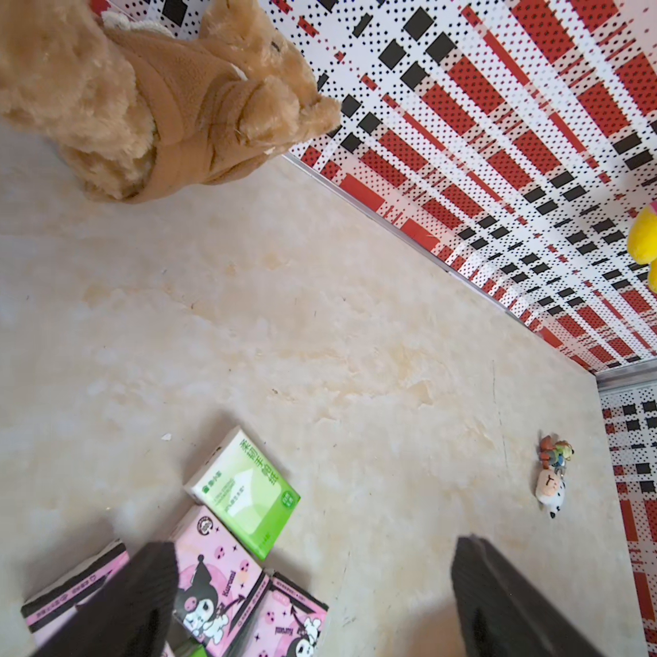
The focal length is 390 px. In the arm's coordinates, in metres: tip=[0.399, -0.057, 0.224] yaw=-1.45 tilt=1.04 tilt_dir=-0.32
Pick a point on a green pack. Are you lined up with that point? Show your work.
Green pack: pixel (237, 484)
Spot straight below the gripper: (125, 540)
Gap right in the image ≈ 0.064 m
Gap up in the image ≈ 0.034 m
Image right, in the arm's axes = (cos(yaw), sin(yaw)) = (cos(-1.45), sin(-1.45)) = (0.121, -0.993)
Image up, in the arm's axes = (-sin(yaw), cos(yaw)) = (0.993, 0.121)
Move = gap right × image right + gap up × image up = 0.064 × (0.121, -0.993) + 0.034 × (0.993, 0.121) = (0.042, -0.059) m
Target = tip + move = (0.399, -0.057) + (0.042, -0.059) = (0.441, -0.116) m
Length of the move = √(0.042² + (-0.059)²) = 0.072 m
Lined up (within 0.02 m)? 0.072 ≥ 0.02, so no
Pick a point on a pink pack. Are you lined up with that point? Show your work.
Pink pack: pixel (218, 568)
Spot straight below the gripper: (125, 540)
Gap right in the image ≈ 0.056 m
Gap up in the image ≈ -0.016 m
Image right, in the arm's axes = (cos(yaw), sin(yaw)) = (cos(-1.45), sin(-1.45)) = (0.121, -0.993)
Image up, in the arm's axes = (-sin(yaw), cos(yaw)) = (0.993, 0.121)
Move = gap right × image right + gap up × image up = 0.056 × (0.121, -0.993) + (-0.016) × (0.993, 0.121) = (-0.009, -0.058) m
Target = tip + move = (0.399, -0.057) + (-0.009, -0.058) = (0.390, -0.115) m
Length of the move = √((-0.009)² + (-0.058)²) = 0.059 m
Lined up (within 0.02 m)? 0.059 ≥ 0.02, so no
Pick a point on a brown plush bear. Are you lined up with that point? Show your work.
Brown plush bear: pixel (161, 113)
Spot straight below the gripper: (125, 540)
Gap right in the image ≈ -0.044 m (as if seen from straight overhead; perspective puts the point's pixel right of the landing spot)
Gap up in the image ≈ 0.230 m
Image right, in the arm's axes = (cos(yaw), sin(yaw)) = (cos(-1.45), sin(-1.45)) = (0.121, -0.993)
Image up, in the arm's axes = (-sin(yaw), cos(yaw)) = (0.993, 0.121)
Move = gap right × image right + gap up × image up = -0.044 × (0.121, -0.993) + 0.230 × (0.993, 0.121) = (0.223, 0.072) m
Target = tip + move = (0.399, -0.057) + (0.223, 0.072) = (0.622, 0.015) m
Length of the move = √(0.223² + 0.072²) = 0.234 m
Lined up (within 0.02 m)? 0.234 ≥ 0.02, so no
